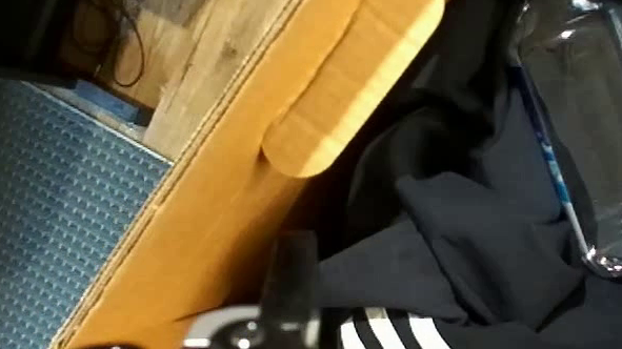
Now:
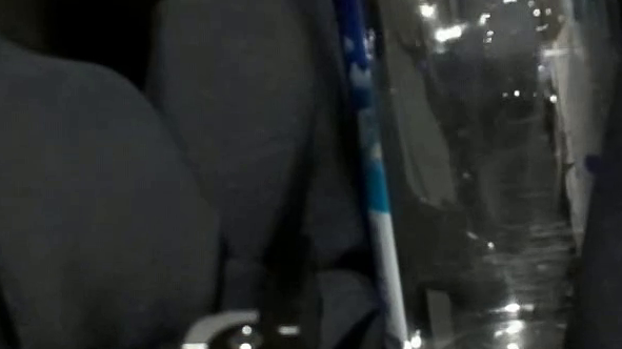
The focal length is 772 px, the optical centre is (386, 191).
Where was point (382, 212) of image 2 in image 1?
[567, 202]
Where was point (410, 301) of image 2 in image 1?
[589, 237]
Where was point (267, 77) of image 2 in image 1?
[514, 167]
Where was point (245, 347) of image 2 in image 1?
on the gripper
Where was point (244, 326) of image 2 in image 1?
on the gripper
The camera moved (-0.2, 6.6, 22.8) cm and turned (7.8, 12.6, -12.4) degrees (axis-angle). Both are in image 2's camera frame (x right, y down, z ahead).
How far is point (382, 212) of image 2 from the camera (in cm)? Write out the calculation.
Same point in image 1: (567, 202)
Lens distortion: small
Corrected for the turn = (567, 202) rotated by (-7.8, -12.6, 12.4) degrees = (379, 326)
Parallax in y = 326 - 212 = 114 px
Pixels from centre = 326 - 191 = 135 px
Depth = (focal length * move down - pixels from centre * move ahead) / parallax = (772 * 6.6 - 135 * 22.8) / 114 = (5095.2 - 3078) / 114 = 2017.2 / 114 = 17.7 cm
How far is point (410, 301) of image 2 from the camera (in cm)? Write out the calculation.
Same point in image 1: (589, 237)
Lens distortion: small
Corrected for the turn = (589, 237) rotated by (-7.8, -12.6, 12.4) degrees = (392, 365)
Parallax in y = 365 - 301 = 64 px
Pixels from centre = 365 - 191 = 174 px
Depth = (focal length * move down - pixels from centre * move ahead) / parallax = (772 * 6.6 - 174 * 22.8) / 64 = (5095.2 - 3967.2) / 64 = 1128 / 64 = 17.6 cm
